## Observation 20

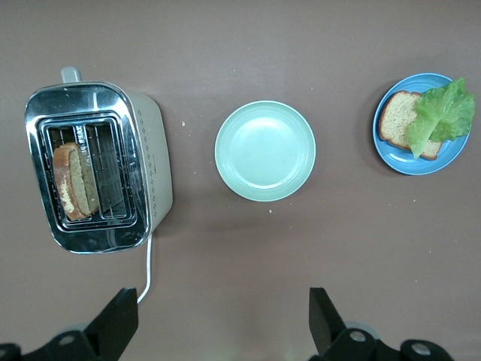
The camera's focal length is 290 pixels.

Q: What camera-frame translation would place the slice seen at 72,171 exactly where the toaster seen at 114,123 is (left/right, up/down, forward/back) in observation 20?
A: right by 45 mm, up by 66 mm, forward by 22 mm
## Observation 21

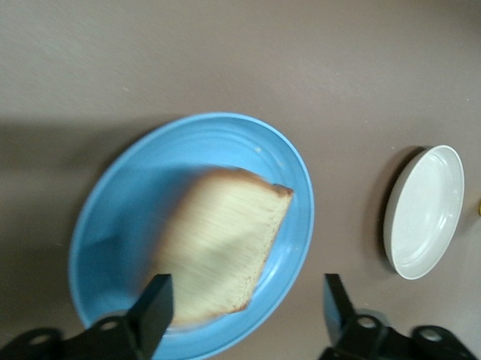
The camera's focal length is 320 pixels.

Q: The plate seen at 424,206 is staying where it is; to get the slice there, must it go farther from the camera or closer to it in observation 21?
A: farther
